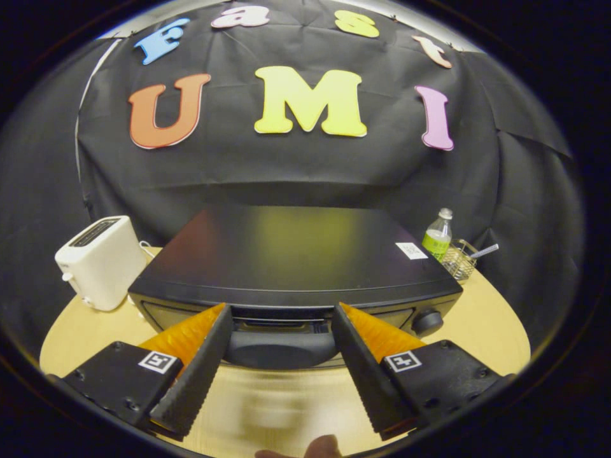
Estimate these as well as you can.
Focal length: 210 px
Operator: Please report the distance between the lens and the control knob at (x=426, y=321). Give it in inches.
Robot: 6.3 in
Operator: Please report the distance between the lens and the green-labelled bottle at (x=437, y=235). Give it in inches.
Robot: 14.1 in
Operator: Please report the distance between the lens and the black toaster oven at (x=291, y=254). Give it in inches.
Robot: 8.0 in
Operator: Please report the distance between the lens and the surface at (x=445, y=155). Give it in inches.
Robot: 24.1 in
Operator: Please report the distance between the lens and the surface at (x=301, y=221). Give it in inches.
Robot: 11.1 in
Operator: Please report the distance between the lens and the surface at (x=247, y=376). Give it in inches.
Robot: 8.4 in
